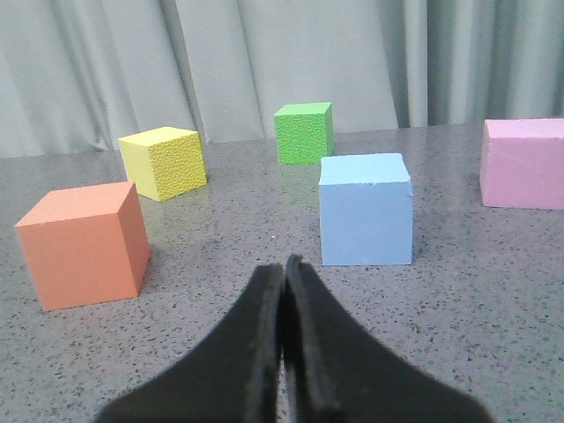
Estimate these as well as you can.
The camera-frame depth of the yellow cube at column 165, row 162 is 0.439 m.
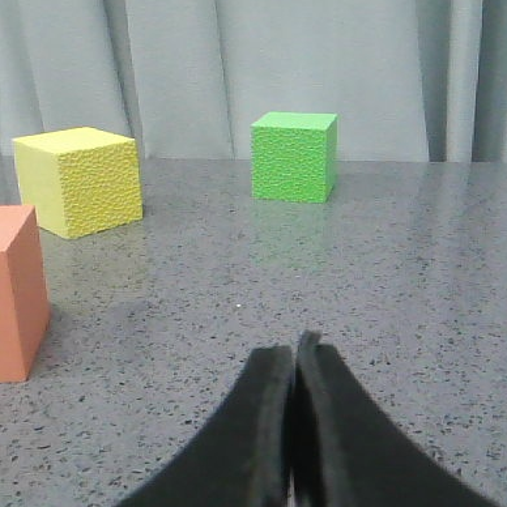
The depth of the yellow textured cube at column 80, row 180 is 0.430 m.
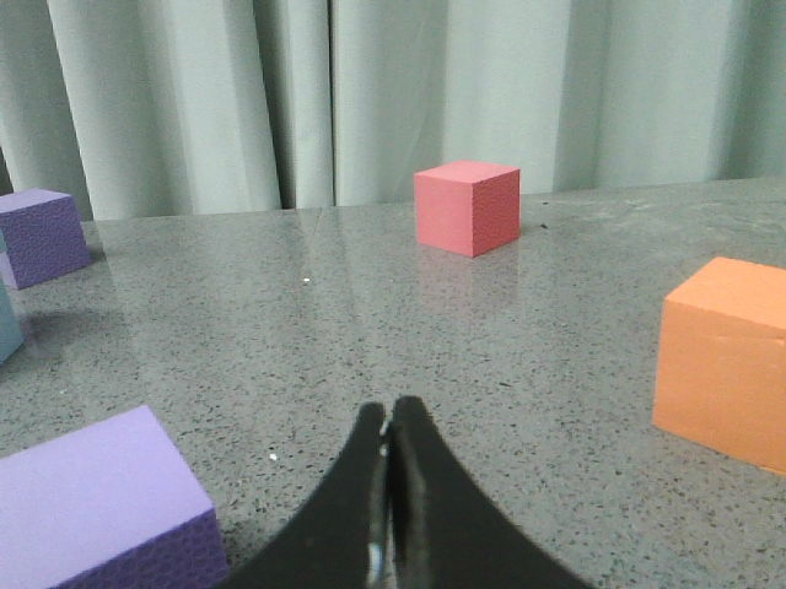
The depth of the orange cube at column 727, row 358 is 0.232 m.
